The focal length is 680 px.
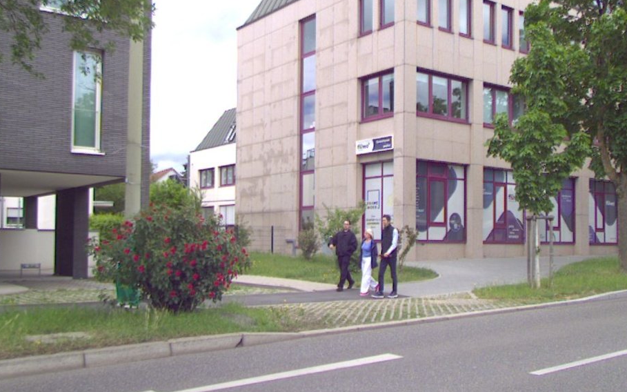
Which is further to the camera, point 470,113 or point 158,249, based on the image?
point 470,113

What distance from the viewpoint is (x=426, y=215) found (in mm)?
25787

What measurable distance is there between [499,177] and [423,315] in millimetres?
19002

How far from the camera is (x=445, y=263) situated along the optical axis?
22891 millimetres

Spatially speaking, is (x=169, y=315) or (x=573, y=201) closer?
(x=169, y=315)

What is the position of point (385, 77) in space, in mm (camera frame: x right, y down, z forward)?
(2789, -4395, 26697)

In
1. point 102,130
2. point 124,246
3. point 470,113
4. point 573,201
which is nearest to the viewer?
point 124,246

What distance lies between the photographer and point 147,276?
923 centimetres

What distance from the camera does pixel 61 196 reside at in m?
23.7

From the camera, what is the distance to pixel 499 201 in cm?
2839

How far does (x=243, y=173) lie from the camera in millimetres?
33919

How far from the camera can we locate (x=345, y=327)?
30.7 ft

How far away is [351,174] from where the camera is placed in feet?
89.0

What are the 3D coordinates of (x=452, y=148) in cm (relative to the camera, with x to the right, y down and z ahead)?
(534, -174, 2647)

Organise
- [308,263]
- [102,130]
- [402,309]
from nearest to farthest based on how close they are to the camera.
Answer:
[402,309] < [102,130] < [308,263]

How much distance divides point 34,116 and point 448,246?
15798 mm

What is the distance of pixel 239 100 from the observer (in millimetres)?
34530

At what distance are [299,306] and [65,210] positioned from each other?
45.4ft

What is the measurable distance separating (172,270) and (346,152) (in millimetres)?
18619

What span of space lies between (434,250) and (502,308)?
14.2 meters

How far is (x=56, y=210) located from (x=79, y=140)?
672cm

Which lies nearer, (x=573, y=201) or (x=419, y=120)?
(x=419, y=120)

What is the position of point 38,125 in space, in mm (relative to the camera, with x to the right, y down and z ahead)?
(-6914, -1690, 17116)
